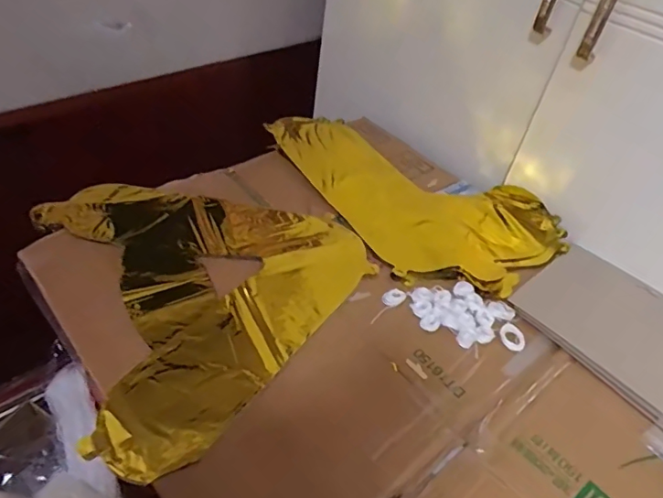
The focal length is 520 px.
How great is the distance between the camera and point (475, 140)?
2.661ft

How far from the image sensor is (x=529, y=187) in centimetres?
72.9

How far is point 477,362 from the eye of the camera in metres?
0.560

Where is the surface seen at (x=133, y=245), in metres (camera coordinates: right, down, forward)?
(-0.235, -0.004, 0.602)

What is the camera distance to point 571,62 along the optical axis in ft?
2.070

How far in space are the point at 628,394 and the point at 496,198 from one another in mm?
312

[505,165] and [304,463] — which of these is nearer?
[304,463]

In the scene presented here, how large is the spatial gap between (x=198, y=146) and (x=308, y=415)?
2.553 feet

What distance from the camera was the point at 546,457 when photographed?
0.495 meters

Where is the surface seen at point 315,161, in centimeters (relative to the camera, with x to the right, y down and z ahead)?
(-2.4, -13.2, 78.7)

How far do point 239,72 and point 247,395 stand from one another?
77.3 cm

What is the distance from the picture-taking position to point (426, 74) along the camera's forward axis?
2.991 feet

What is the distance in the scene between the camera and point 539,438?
0.507 meters

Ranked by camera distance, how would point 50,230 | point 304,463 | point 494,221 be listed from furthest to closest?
point 494,221 > point 50,230 > point 304,463

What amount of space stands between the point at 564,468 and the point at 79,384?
2.511 feet

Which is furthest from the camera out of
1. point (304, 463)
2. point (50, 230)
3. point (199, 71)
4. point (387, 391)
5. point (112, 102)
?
point (199, 71)

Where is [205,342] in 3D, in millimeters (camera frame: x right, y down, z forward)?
(-130, 96, 526)

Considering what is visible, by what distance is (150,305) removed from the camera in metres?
0.550

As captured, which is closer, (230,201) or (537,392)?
(537,392)

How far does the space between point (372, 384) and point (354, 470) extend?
0.287 feet

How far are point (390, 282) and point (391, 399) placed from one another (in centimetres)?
15.6

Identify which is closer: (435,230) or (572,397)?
(572,397)

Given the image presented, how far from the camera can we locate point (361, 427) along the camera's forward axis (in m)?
0.487
